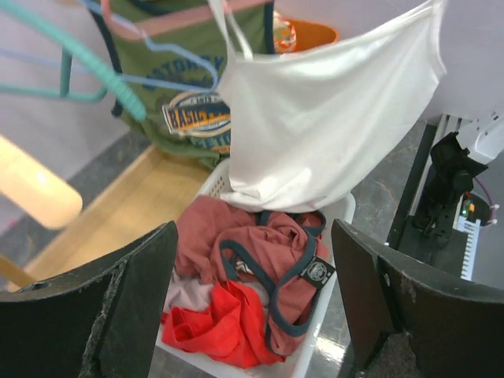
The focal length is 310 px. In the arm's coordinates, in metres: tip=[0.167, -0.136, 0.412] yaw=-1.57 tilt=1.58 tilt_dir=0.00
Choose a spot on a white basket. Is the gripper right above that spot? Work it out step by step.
White basket: at (198, 358)
Spot straight below the gripper: (271, 368)
Offset right in the picture ≈ -0.089 m
Offset up in the picture ≈ 0.002 m
Picture right, in the arm's axes = (cos(yaw), sin(yaw)) = (cos(-1.57), sin(-1.57)) = (0.001, -1.000)
Picture up, in the arm's axes = (-sin(yaw), cos(yaw)) = (1.000, 0.001)
Move = offset right · picture right + offset up · picture up = -0.089 · (0.001, -1.000) + 0.002 · (1.000, 0.001) = (0.002, 0.089) m
Target = tip + move = (0.167, -0.136) + (0.002, 0.089) = (0.169, -0.047) m
Distance to move = √(0.002² + 0.089²) = 0.089 m
Lined up (within 0.02 m)? 0.089 ≥ 0.02, so no
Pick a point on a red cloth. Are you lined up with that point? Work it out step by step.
Red cloth: at (226, 332)
Spot straight below the gripper: (271, 368)
Offset right in the picture ≈ -0.054 m
Offset up in the picture ≈ 0.028 m
Picture right, in the arm's axes = (cos(yaw), sin(yaw)) = (cos(-1.57), sin(-1.57)) = (0.001, -1.000)
Picture up, in the arm's axes = (-sin(yaw), cos(yaw)) = (1.000, 0.001)
Move = offset right · picture right + offset up · picture up = -0.054 · (0.001, -1.000) + 0.028 · (1.000, 0.001) = (0.028, 0.054) m
Target = tip + move = (0.167, -0.136) + (0.028, 0.054) = (0.195, -0.082) m
Distance to move = √(0.028² + 0.054²) = 0.061 m
Lined up (within 0.02 m)? 0.061 ≥ 0.02, so no
